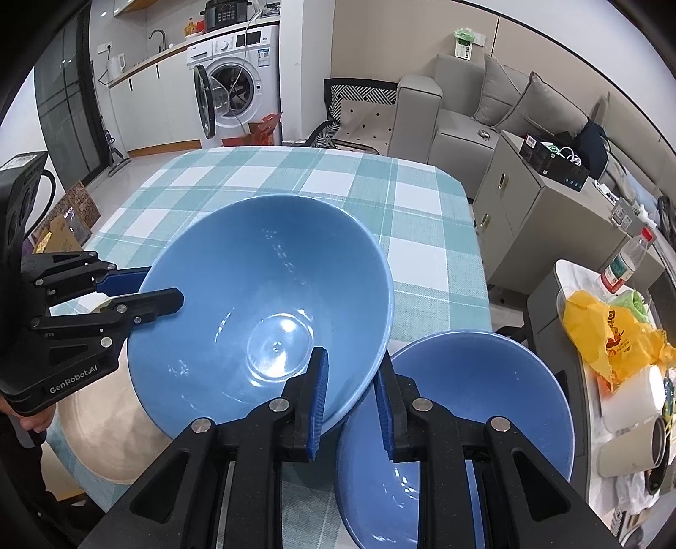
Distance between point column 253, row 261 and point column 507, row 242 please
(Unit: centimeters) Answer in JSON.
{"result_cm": 68.2}

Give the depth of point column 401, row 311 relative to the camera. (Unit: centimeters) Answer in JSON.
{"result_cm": 26.8}

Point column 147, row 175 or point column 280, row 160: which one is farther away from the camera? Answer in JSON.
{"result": "point column 147, row 175"}

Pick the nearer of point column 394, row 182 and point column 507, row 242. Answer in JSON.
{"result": "point column 394, row 182"}

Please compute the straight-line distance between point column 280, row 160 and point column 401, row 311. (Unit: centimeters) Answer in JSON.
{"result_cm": 38.8}

